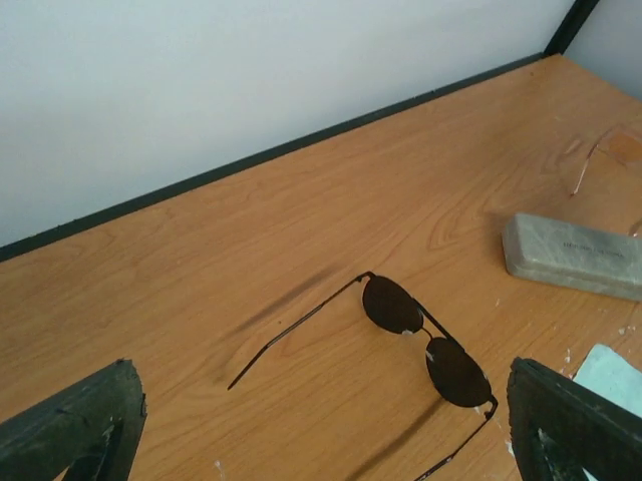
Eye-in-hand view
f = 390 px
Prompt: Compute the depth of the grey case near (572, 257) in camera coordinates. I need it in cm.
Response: Roughly 40.5 cm.

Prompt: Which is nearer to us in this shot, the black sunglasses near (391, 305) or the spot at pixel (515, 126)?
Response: Pretty sure it's the black sunglasses near (391, 305).

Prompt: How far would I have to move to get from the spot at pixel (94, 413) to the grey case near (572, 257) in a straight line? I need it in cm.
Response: Straight line: 45.1 cm.

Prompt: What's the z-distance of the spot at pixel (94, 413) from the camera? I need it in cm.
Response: Maybe 7.7 cm.

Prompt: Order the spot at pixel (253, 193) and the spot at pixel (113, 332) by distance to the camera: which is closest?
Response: The spot at pixel (113, 332), by the look of it.

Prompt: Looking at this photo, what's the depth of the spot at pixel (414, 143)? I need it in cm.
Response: 53.5 cm or so.

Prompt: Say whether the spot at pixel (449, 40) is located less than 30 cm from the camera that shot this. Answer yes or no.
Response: No

